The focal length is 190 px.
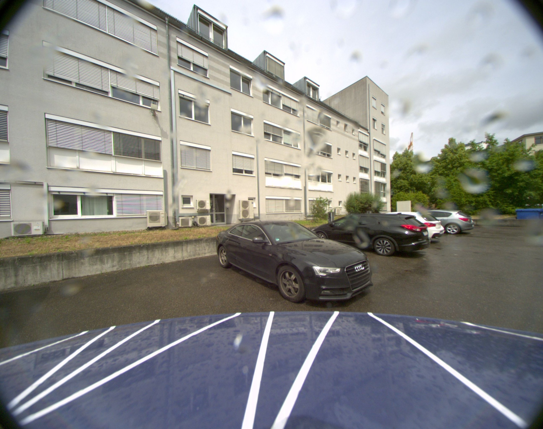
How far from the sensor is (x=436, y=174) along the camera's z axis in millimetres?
35752

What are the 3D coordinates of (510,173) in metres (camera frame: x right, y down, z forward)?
(22.36, -4.06, 17.95)

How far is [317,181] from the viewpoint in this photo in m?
23.5

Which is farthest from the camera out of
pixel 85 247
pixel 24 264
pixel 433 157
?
pixel 433 157

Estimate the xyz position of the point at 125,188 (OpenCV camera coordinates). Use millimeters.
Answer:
(-7456, -1419, 9693)

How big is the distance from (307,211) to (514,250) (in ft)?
41.2

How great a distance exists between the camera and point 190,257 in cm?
644

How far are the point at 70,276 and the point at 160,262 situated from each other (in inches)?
76.2

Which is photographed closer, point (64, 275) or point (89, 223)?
point (64, 275)

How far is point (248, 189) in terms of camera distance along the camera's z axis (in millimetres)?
14269

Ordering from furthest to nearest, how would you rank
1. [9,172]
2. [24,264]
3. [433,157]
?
[433,157] → [9,172] → [24,264]

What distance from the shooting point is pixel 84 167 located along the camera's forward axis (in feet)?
29.2

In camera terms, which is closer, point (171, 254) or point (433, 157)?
point (171, 254)

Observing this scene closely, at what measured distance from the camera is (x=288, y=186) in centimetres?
1704

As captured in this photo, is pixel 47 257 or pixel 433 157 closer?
pixel 47 257

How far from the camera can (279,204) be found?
1629cm

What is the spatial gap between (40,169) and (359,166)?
27273mm

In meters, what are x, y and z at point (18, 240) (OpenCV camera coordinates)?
(-10.00, 0.94, 7.50)

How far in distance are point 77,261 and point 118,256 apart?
0.80 metres

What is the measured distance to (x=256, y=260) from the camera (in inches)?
157

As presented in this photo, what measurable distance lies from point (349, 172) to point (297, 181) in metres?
9.17

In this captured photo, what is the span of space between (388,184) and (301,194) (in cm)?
2040

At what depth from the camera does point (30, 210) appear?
778cm
